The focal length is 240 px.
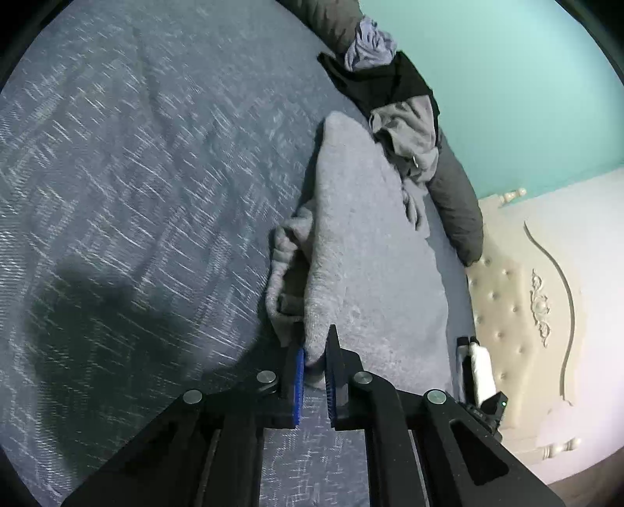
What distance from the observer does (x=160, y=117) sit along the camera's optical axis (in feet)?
0.31

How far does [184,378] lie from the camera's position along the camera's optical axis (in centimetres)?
9.3

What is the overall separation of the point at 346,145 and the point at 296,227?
0.16 m

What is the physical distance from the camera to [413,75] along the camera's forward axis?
492 millimetres

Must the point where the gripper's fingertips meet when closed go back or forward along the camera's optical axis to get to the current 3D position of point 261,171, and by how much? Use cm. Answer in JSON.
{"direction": "forward", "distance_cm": 2.7}

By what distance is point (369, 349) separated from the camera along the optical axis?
0.19 meters

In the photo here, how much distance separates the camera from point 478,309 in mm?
953

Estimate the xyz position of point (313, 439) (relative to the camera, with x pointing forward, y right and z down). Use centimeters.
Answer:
(14.8, 0.1, 13.4)

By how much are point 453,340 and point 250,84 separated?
79.8 cm

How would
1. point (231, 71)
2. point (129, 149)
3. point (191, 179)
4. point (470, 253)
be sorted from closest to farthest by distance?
point (129, 149)
point (191, 179)
point (231, 71)
point (470, 253)

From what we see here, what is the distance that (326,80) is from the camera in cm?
34.2

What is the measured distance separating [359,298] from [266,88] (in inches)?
8.64

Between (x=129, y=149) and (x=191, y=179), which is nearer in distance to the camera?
(x=129, y=149)

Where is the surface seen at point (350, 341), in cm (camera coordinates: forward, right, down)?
(16.9, 2.7, 5.6)

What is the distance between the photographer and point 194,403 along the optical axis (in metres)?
0.06

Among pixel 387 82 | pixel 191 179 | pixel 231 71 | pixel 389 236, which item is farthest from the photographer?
pixel 387 82

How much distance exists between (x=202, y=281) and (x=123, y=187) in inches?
2.44

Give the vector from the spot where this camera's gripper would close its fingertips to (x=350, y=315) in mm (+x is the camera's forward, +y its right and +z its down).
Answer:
(47, 28, 3)

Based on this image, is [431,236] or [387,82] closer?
[387,82]

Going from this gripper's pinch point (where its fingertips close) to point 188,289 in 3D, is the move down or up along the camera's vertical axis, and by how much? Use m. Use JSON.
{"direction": "up", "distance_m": 0.023}

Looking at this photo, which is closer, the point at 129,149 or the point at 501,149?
the point at 129,149

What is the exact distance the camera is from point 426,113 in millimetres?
525

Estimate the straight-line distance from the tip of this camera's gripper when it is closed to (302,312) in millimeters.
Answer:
12

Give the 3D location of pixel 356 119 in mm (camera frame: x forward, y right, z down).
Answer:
(411, 88, -292)

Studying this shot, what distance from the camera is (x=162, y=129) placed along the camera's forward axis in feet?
0.32

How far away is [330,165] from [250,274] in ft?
0.42

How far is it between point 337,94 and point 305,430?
1.594ft
